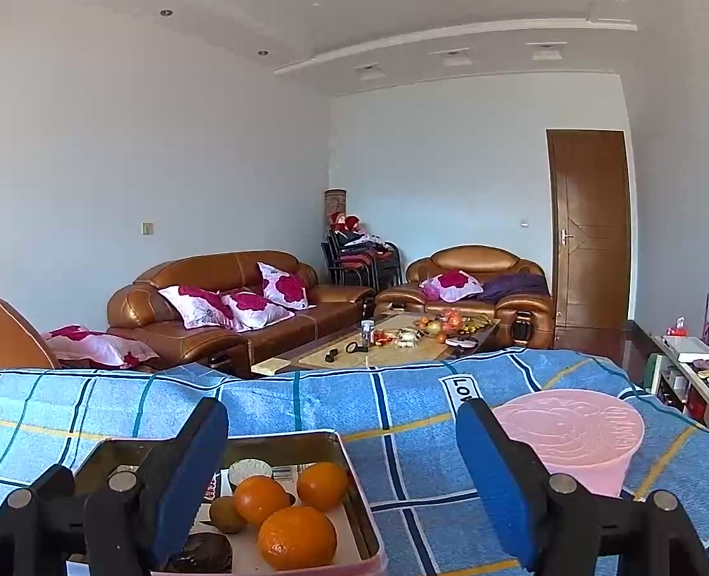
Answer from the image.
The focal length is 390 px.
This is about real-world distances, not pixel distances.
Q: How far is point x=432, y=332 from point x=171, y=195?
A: Approx. 2.18 m
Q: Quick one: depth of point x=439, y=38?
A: Approx. 3.01 m
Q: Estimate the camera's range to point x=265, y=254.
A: Approx. 3.36 m
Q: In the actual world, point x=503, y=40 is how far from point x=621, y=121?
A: Approx. 1.57 m
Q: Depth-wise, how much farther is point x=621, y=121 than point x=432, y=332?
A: Approx. 1.30 m
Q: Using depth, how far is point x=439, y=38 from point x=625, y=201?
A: Approx. 2.49 m
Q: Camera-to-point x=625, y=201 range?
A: Approx. 3.30 m
